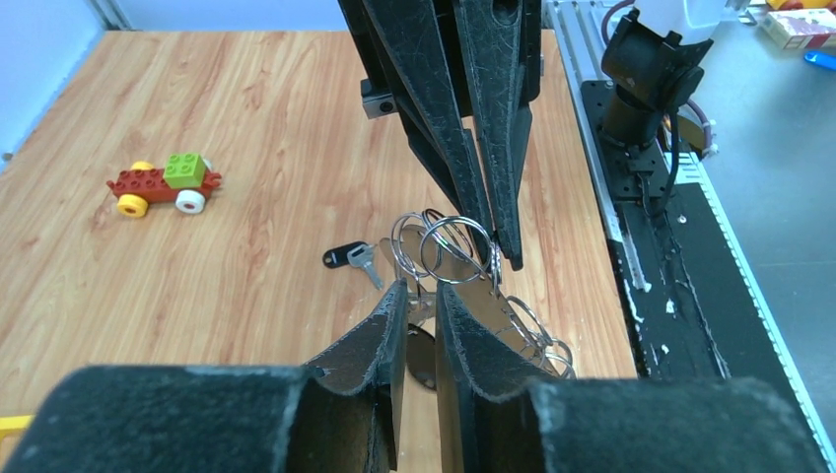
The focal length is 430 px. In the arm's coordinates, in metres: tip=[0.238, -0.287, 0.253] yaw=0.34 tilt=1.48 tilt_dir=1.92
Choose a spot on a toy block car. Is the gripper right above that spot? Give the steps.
Toy block car: pixel (181, 184)
Where the gripper would land: (440, 425)
Gap right in the image ≈ -0.272 m
Gap up in the image ≈ 0.230 m
Image right, in the arm's axes = (cos(yaw), sin(yaw)) = (cos(0.34), sin(0.34)) = (0.943, 0.333)
Image up, in the arm's axes = (-sin(yaw), cos(yaw)) = (-0.333, 0.943)
Move = gap right * image right + gap up * image up = -0.272 * (0.943, 0.333) + 0.230 * (-0.333, 0.943) = (-0.333, 0.126) m
New position = tip + move = (0.238, -0.287) + (-0.333, 0.126) = (-0.095, -0.161) m
Distance to move = sqrt((-0.333)^2 + 0.126^2) = 0.356 m
Lined up (within 0.02 m)? 0.356 >= 0.02, so no
